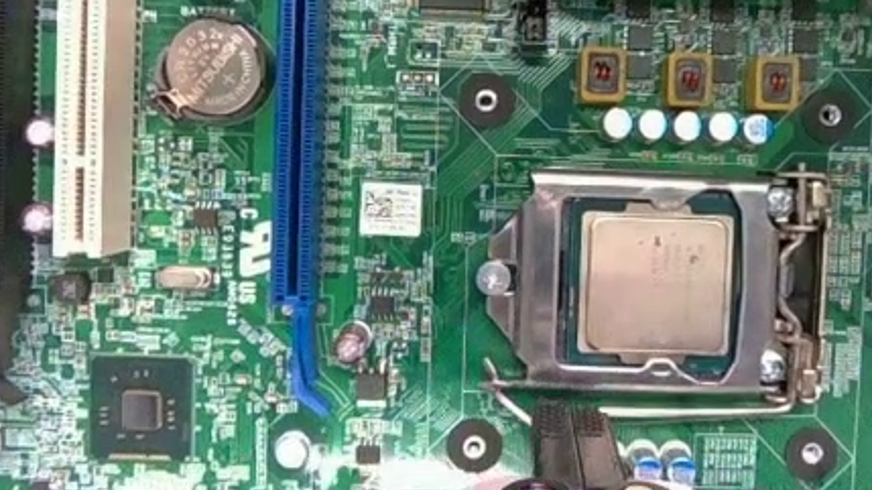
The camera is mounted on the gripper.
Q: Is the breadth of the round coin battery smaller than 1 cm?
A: No
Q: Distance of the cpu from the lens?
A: 17.1 cm
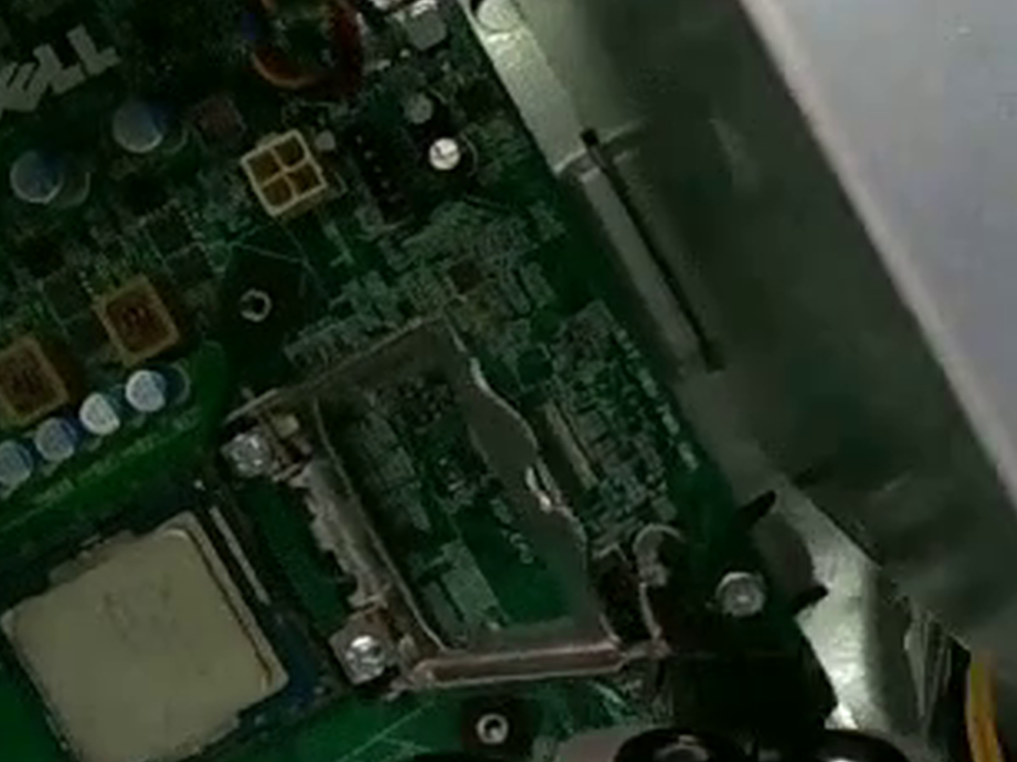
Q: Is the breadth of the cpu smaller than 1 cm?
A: No
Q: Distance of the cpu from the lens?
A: 19.4 cm
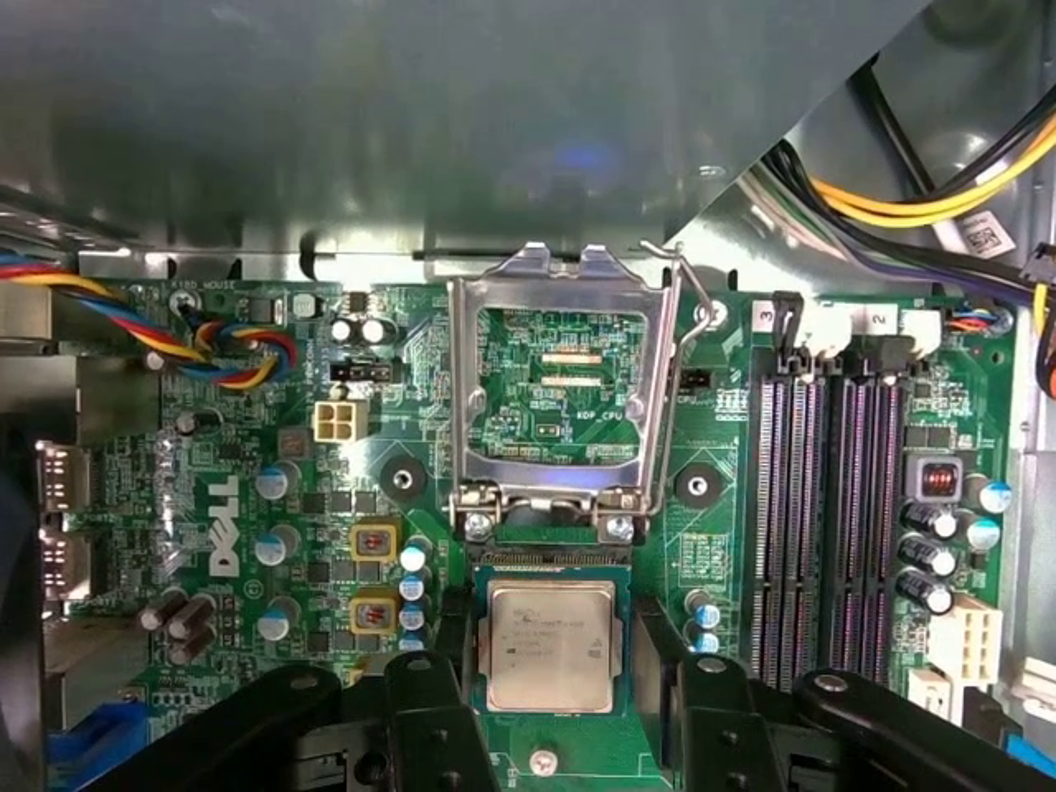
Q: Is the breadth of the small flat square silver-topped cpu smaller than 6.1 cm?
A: Yes
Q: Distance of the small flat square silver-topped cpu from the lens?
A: 15.5 cm
